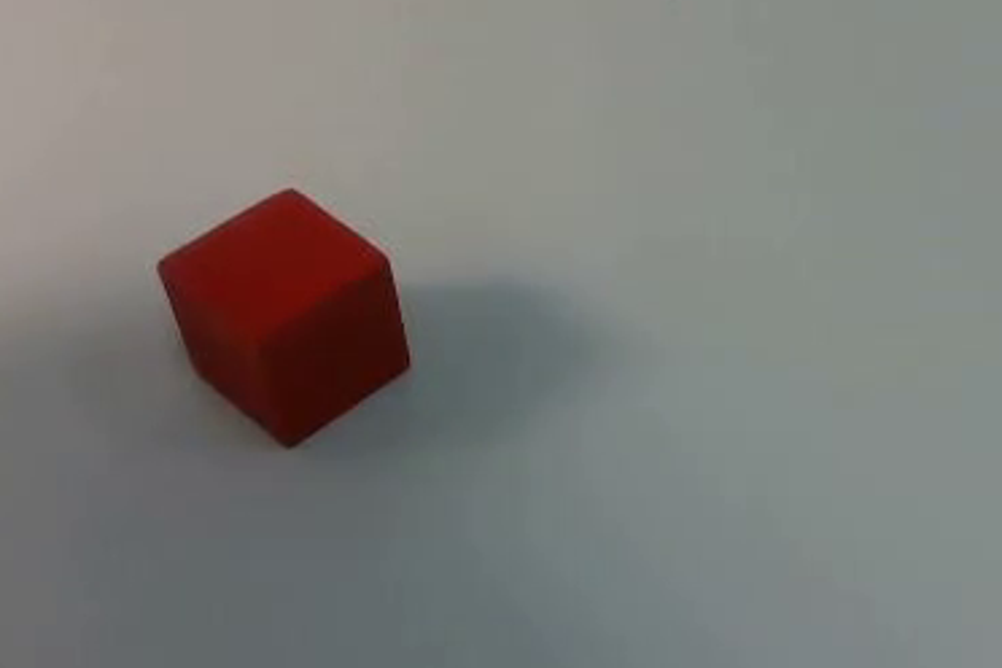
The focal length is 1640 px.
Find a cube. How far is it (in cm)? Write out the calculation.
Pixel: (286, 316)
Edge pixels: (235, 215), (346, 409)
Apparent span = √((346 − 235)² + (409 − 215)²) = 224 px
True span ≈ 6.7 cm
Distance from the camera = focal length × true span / apparent span = 1640 × 6.7 / 224 = 49.1 cm
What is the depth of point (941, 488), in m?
0.496
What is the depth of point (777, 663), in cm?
45.5
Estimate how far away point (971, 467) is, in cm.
50.2
